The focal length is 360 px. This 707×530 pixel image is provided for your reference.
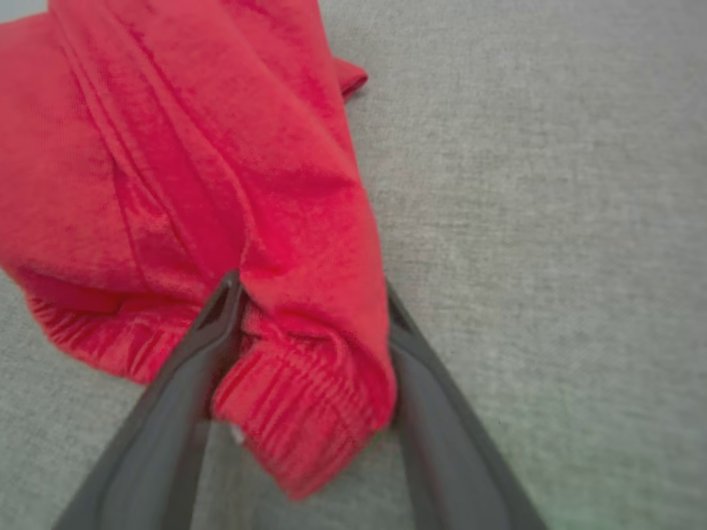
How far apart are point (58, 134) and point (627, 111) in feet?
0.558

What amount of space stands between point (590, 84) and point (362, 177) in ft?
0.289

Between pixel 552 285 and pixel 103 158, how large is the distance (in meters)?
0.118

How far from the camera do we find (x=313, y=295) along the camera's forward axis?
0.078 m

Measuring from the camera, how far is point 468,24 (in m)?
0.166

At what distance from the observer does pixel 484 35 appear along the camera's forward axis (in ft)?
0.520

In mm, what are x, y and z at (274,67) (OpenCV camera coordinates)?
(-23, -58, 101)

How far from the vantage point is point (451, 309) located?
0.298ft

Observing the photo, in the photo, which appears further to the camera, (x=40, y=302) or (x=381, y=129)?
(x=381, y=129)

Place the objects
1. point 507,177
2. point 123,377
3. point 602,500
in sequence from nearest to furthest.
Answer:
point 602,500, point 123,377, point 507,177

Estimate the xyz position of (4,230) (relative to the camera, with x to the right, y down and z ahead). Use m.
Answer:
(-0.087, -0.009, 0.077)

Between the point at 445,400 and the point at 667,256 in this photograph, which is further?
the point at 667,256

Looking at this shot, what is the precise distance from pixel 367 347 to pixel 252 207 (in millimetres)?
45

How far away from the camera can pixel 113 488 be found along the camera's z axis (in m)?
0.050

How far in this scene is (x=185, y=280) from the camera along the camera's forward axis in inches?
3.61

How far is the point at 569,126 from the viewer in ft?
0.396

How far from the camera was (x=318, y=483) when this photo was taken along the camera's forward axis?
71 millimetres

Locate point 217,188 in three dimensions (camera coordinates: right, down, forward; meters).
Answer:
(-0.035, -0.020, 0.088)

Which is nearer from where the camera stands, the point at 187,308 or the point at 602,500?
the point at 602,500

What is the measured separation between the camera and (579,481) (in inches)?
2.81

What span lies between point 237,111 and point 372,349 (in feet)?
0.222

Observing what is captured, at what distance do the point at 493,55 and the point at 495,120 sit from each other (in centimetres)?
4.3

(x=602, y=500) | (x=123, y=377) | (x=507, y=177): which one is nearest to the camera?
(x=602, y=500)
